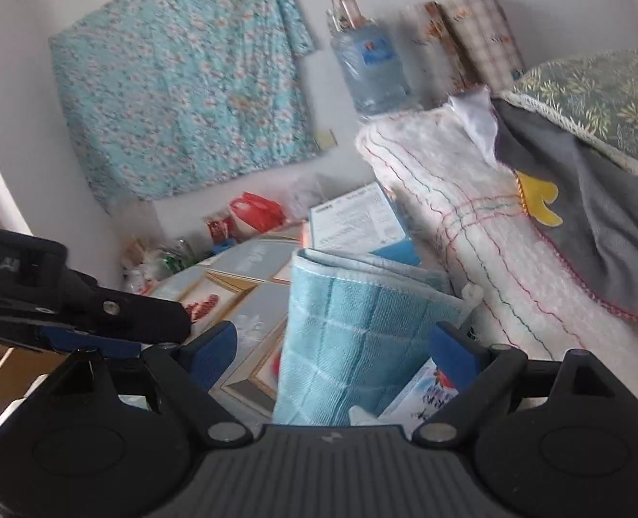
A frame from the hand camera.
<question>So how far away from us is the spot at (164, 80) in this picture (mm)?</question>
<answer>Estimated at 1523mm.</answer>
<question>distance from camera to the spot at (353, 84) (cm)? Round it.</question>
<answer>That's 145cm.</answer>
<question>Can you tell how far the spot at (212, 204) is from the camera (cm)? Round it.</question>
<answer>It's 187cm away.</answer>
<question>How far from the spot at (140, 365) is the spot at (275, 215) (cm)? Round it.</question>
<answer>About 169cm apart.</answer>
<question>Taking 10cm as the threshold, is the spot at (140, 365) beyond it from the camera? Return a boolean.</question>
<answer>false</answer>
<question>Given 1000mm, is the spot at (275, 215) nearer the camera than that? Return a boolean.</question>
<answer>false</answer>
